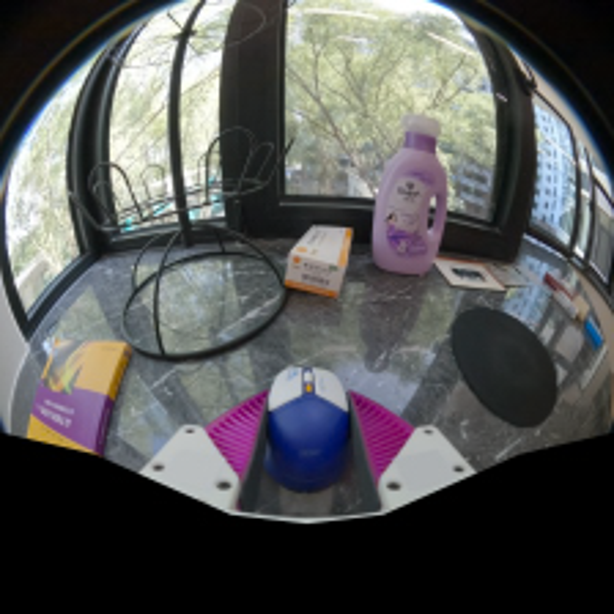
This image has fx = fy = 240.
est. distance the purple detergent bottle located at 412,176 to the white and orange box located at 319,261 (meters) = 0.191
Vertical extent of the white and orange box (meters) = 0.058
